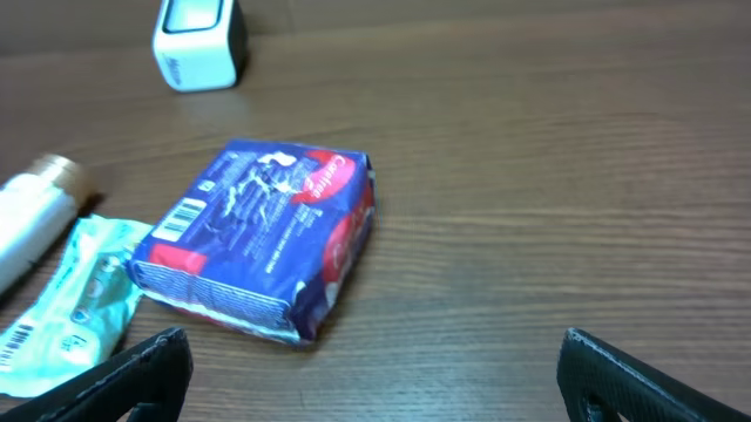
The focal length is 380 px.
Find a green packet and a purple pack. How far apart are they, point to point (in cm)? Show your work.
Green packet: at (59, 340), depth ≈ 21.9 cm
Purple pack: at (243, 258), depth ≈ 21.2 cm
Gap across the image ≈ 12.1 cm
Depth gap = 21.9 - 21.2 = 0.7 cm
Total distance = sqrt(gap across the image^2 + depth gap^2) = sqrt(12.1^2 + 0.7^2) = 12.1 cm
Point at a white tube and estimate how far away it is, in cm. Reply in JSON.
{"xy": [45, 194], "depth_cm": 29.8}
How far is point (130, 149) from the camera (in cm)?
40.1
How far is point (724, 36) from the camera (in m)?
0.431
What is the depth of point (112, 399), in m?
0.068
